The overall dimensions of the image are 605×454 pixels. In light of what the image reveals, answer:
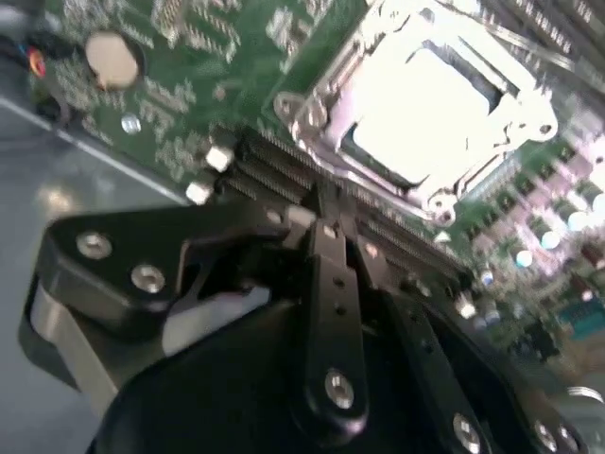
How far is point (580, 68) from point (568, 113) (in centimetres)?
1.8

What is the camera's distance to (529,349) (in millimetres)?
225

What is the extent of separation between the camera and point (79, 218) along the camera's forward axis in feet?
0.24

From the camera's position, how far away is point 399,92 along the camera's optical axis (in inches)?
5.66

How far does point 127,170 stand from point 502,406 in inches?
6.58

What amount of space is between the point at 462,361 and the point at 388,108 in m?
0.10

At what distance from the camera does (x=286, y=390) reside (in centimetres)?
6.6

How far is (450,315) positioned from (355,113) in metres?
0.09

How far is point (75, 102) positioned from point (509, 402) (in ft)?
0.62

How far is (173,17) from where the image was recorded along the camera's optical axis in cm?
14.0

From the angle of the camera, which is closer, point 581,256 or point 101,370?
point 101,370

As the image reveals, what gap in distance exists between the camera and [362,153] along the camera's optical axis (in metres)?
0.16

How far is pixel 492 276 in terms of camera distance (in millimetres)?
202

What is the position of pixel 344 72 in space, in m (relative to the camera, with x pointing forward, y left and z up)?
(0.143, -0.017, 0.058)

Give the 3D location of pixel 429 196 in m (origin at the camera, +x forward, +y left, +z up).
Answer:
(0.171, -0.059, 0.013)

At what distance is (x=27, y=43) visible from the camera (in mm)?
134

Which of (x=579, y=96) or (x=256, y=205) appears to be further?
(x=579, y=96)

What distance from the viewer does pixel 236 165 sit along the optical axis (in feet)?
0.56

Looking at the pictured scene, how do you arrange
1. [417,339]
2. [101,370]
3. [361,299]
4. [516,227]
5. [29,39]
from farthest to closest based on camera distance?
[516,227], [29,39], [361,299], [417,339], [101,370]

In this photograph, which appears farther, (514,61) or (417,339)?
(514,61)

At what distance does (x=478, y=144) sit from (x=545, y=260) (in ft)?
0.28

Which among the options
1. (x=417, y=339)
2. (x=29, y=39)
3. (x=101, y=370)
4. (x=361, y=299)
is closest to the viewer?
(x=101, y=370)

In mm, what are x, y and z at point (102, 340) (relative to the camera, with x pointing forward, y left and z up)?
(66, 35, -20)
